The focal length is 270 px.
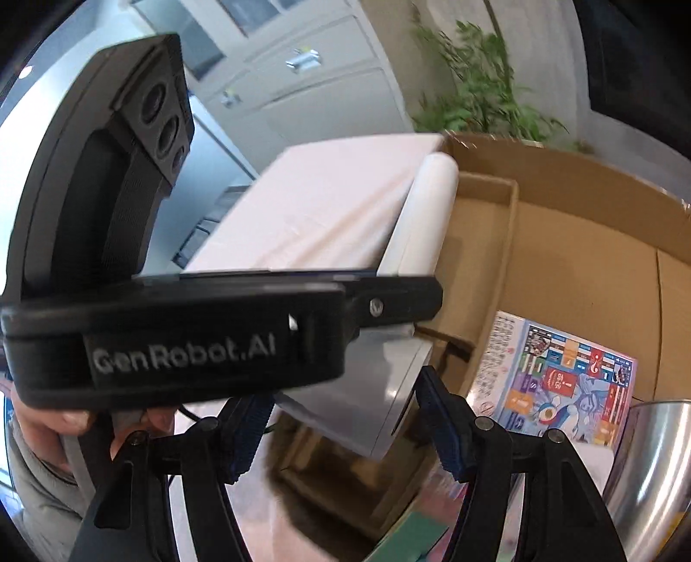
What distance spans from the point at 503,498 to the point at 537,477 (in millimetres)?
23

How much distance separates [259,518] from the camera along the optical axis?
0.186 meters

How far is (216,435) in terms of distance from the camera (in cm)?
6.6

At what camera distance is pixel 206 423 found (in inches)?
2.71

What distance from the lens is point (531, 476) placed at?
5.2 centimetres

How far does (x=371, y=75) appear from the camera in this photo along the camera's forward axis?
0.424 metres

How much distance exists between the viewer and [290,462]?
0.209m

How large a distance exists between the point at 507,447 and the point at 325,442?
191 millimetres

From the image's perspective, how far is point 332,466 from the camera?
0.656 ft

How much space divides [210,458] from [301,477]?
0.187 m

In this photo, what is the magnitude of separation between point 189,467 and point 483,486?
7.4cm

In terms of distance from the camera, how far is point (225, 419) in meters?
0.075

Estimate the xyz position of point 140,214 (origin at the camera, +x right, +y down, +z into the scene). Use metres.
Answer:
(-0.065, -0.026, 0.063)

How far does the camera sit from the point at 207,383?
0.050 meters

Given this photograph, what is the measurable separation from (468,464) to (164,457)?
88 millimetres

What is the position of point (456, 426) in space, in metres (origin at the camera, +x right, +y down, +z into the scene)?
(0.036, 0.042, 0.073)

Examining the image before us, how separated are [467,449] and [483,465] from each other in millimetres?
11

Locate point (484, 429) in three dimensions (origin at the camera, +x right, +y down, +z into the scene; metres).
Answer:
(0.044, 0.042, 0.068)
